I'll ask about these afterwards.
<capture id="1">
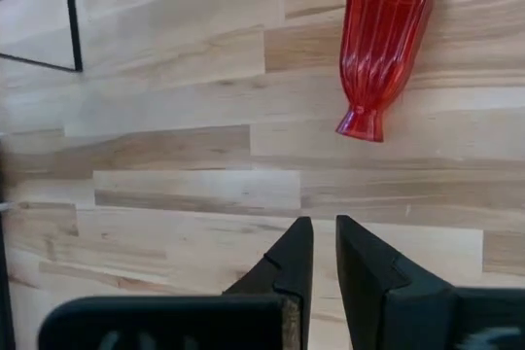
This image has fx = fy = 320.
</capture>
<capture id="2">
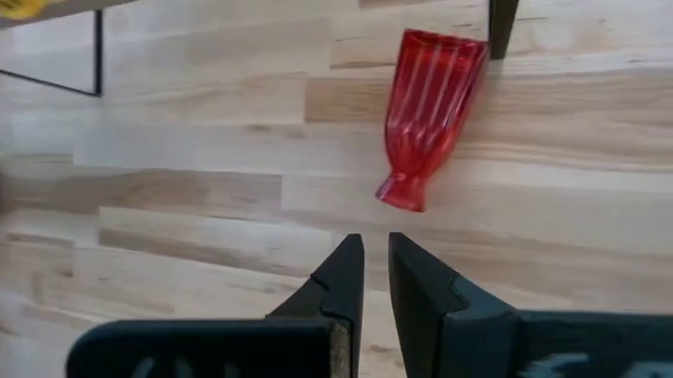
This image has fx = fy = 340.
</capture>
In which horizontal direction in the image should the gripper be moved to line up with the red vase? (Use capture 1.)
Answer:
right
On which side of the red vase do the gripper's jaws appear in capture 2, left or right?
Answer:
left
